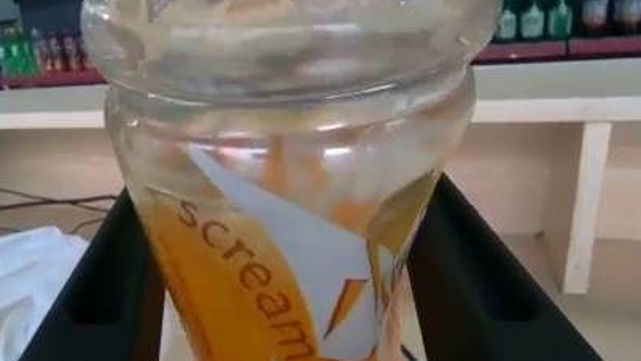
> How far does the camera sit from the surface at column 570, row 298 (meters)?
0.480 meters, roughly.
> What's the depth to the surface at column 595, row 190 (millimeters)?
Maybe 447 millimeters.
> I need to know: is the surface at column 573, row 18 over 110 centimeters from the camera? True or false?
True
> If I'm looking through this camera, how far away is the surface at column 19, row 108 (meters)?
The surface at column 19, row 108 sits about 0.566 meters away.
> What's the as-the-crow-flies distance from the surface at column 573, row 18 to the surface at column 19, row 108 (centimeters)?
Best guess: 168.8 centimeters.
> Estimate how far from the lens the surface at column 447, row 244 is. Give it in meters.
0.098 meters or so.
